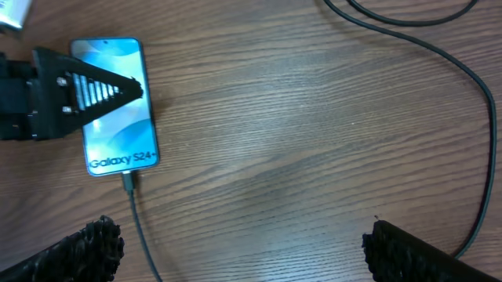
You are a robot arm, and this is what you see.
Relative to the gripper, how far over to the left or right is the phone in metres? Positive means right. -0.154
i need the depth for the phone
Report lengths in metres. 0.304
